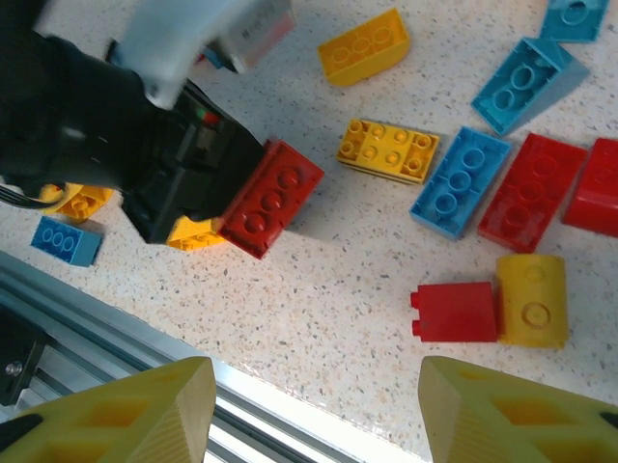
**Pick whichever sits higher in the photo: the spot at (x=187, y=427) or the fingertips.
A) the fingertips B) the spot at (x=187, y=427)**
A)

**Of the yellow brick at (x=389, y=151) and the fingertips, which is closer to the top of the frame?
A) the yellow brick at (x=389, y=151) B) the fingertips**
A)

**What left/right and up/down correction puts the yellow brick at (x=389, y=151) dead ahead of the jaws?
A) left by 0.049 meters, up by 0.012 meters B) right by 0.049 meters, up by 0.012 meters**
B)

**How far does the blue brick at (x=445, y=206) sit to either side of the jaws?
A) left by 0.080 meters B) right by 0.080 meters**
B)

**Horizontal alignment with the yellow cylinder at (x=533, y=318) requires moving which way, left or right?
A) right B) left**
A)

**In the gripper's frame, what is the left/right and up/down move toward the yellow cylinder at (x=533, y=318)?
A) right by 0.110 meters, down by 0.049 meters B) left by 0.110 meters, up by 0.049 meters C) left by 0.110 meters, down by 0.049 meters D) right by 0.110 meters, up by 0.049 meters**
A)

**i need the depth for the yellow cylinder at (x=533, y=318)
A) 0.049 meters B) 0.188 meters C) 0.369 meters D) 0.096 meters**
B)

